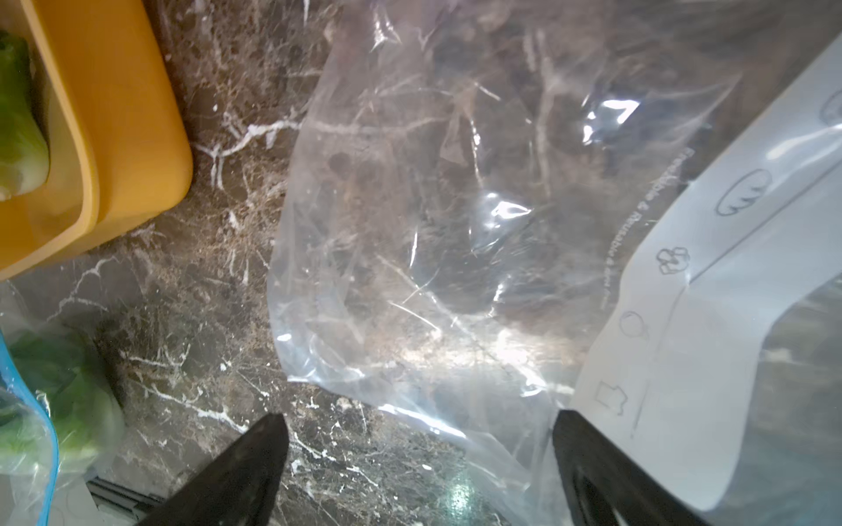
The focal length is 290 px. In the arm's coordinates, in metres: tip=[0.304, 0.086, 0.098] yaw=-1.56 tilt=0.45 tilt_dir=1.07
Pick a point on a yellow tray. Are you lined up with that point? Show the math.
Yellow tray: at (106, 110)
Going straight down, the gripper lands at: (479, 316)
Gap right in the image ~ -0.219 m
Gap up in the image ~ 0.109 m
Image right, in the arm's axes = (cos(yaw), sin(yaw)) = (cos(-1.56), sin(-1.56)) = (0.011, -1.000)
Image up, in the arm's axes = (-sin(yaw), cos(yaw)) = (1.000, 0.011)
Move = gap right * image right + gap up * image up = -0.219 * (0.011, -1.000) + 0.109 * (1.000, 0.011) = (0.107, 0.220) m
New position = tip + move = (0.304, 0.086) + (0.107, 0.220) = (0.411, 0.306) m
Distance to move = sqrt(0.107**2 + 0.220**2) = 0.245 m
Lined up (within 0.02 m)? 0.245 >= 0.02, so no
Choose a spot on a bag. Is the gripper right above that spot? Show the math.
Bag: at (507, 137)
Going straight down, the gripper lands at: (479, 316)
Gap right in the image ~ 0.009 m
Gap up in the image ~ 0.092 m
Image right, in the arm's axes = (cos(yaw), sin(yaw)) = (cos(-1.56), sin(-1.56)) = (0.011, -1.000)
Image up, in the arm's axes = (-sin(yaw), cos(yaw)) = (1.000, 0.011)
Move = gap right * image right + gap up * image up = 0.009 * (0.011, -1.000) + 0.092 * (1.000, 0.011) = (0.092, -0.008) m
New position = tip + move = (0.304, 0.086) + (0.092, -0.008) = (0.396, 0.078) m
Distance to move = sqrt(0.092**2 + (-0.008)**2) = 0.092 m
Lined up (within 0.02 m)? 0.092 >= 0.02, so no
